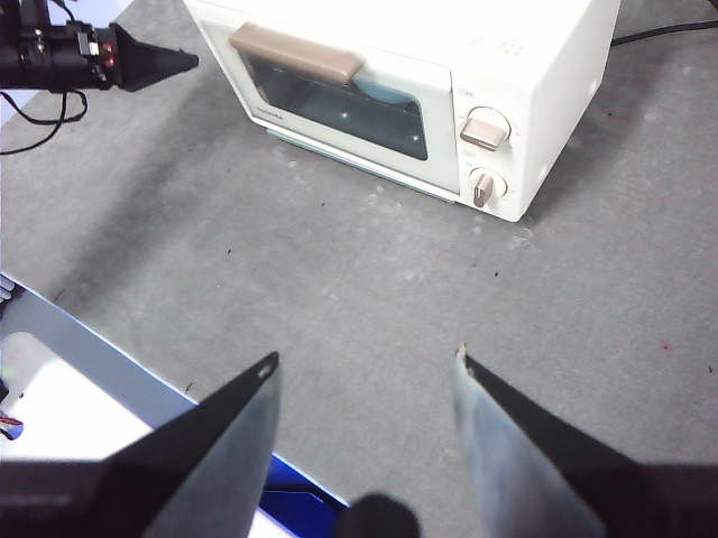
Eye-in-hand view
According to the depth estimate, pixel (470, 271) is 52 centimetres from the camera.
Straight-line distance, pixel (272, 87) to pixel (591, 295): 40 centimetres.
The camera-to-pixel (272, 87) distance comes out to 56 centimetres.
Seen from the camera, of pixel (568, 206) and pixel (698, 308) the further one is pixel (568, 206).
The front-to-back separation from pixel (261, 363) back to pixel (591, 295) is 36 centimetres.
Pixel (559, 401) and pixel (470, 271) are 15 centimetres apart.
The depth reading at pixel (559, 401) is 44 centimetres.
